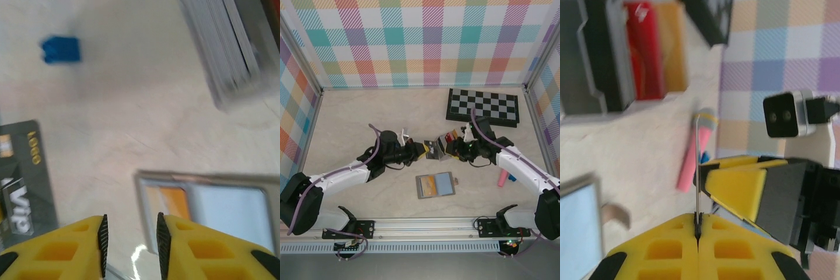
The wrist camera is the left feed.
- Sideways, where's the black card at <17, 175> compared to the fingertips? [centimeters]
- Roughly 5.9cm to the left for the black card at <17, 175>.
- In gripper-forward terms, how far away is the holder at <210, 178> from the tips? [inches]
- 4.3in more.
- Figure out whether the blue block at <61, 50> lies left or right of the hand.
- Left, as far as I can tell.
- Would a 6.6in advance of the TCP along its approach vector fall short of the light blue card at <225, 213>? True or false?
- false
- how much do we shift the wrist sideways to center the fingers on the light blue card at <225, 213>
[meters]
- Probably 0.087m to the right.
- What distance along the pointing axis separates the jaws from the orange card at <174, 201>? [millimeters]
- The orange card at <174, 201> is 127mm ahead.
